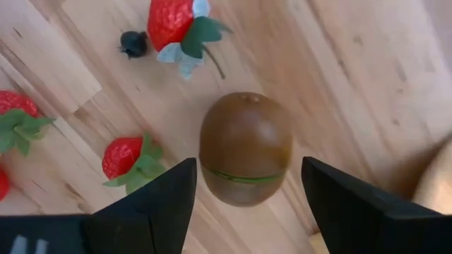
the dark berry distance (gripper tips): 10 cm
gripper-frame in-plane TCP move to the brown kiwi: 0 cm to the left and 1 cm up
